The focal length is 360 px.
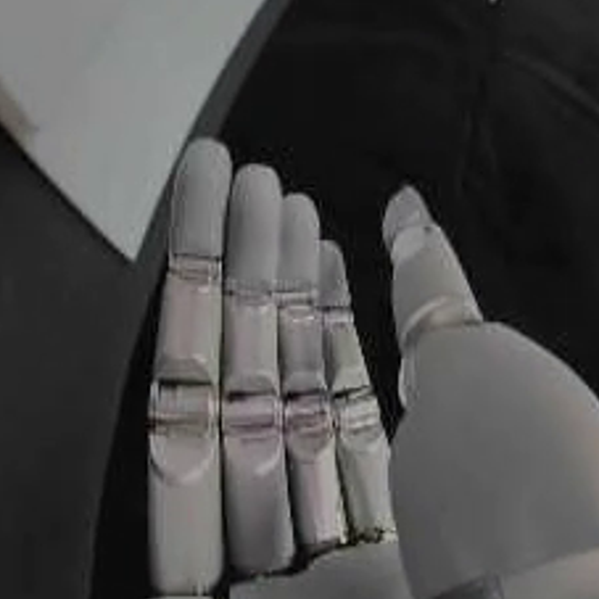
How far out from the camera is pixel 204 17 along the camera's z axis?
22.1 cm

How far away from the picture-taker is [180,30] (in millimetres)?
203

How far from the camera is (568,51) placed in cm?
82.8

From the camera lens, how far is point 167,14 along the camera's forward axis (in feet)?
0.602

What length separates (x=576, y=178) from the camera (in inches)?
27.84

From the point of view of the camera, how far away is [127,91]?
0.182m

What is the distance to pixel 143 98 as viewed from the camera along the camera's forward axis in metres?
0.198

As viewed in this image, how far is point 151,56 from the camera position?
0.613ft
